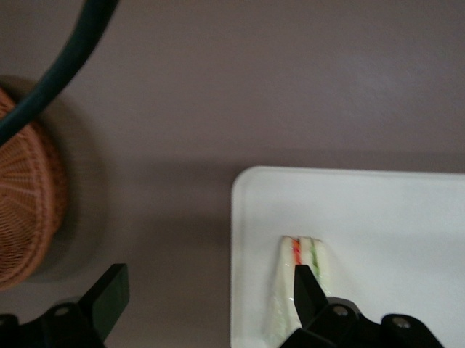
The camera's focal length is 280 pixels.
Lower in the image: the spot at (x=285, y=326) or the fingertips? the spot at (x=285, y=326)
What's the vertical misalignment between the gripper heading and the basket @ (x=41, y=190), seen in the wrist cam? up: 1.2 centimeters
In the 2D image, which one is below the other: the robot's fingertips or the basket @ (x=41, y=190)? the robot's fingertips
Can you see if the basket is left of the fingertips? yes
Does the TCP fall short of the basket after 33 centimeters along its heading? no
